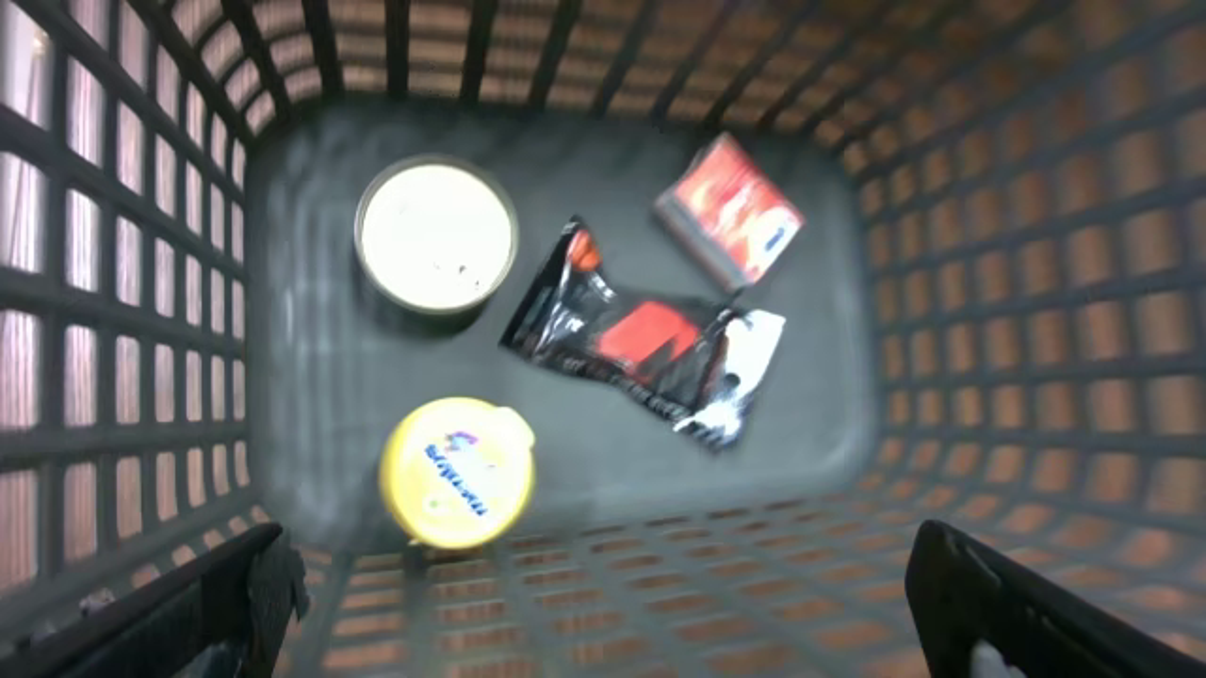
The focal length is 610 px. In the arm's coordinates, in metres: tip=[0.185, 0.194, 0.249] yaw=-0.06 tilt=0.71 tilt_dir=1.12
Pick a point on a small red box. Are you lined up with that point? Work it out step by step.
Small red box: at (730, 217)
Where the gripper would land, going straight down: (483, 499)
Error right in the image ≈ 0.140 m
Error up in the image ≈ 0.152 m
Image right, in the arm's axes = (cos(yaw), sin(yaw)) = (cos(-0.06), sin(-0.06)) = (0.998, -0.060)
Image up, in the arm's axes = (-sin(yaw), cos(yaw)) = (0.060, 0.998)
Move = error right × image right + error up × image up = 0.140 × (0.998, -0.060) + 0.152 × (0.060, 0.998) = (0.149, 0.143) m
New position = tip + move = (0.185, 0.194) + (0.149, 0.143) = (0.334, 0.337) m
Length of the move = √(0.149² + 0.143²) = 0.207 m
Lined up (within 0.02 m)? 0.207 ≥ 0.02, so no
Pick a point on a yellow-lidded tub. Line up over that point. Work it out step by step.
Yellow-lidded tub: at (458, 473)
Where the gripper would land, going straight down: (483, 499)
Error right in the image ≈ -0.010 m
Error up in the image ≈ 0.009 m
Image right, in the arm's axes = (cos(yaw), sin(yaw)) = (cos(-0.06), sin(-0.06)) = (0.998, -0.060)
Image up, in the arm's axes = (-sin(yaw), cos(yaw)) = (0.060, 0.998)
Move = error right × image right + error up × image up = -0.010 × (0.998, -0.060) + 0.009 × (0.060, 0.998) = (-0.009, 0.010) m
New position = tip + move = (0.185, 0.194) + (-0.009, 0.010) = (0.176, 0.204) m
Length of the move = √((-0.009)² + 0.010²) = 0.013 m
Lined up before the move (within 0.02 m)? 0.013 < 0.02, so yes
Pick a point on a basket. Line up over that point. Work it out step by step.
Basket: at (973, 130)
Where the gripper would land, going straight down: (483, 499)
Error right in the image ≈ 0.235 m
Error up in the image ≈ 0.180 m
Image right, in the arm's axes = (cos(yaw), sin(yaw)) = (cos(-0.06), sin(-0.06)) = (0.998, -0.060)
Image up, in the arm's axes = (-sin(yaw), cos(yaw)) = (0.060, 0.998)
Move = error right × image right + error up × image up = 0.235 × (0.998, -0.060) + 0.180 × (0.060, 0.998) = (0.245, 0.166) m
New position = tip + move = (0.185, 0.194) + (0.245, 0.166) = (0.430, 0.360) m
Length of the move = √(0.245² + 0.166²) = 0.296 m
Lined up before the move (within 0.02 m)? 0.296 ≥ 0.02, so no
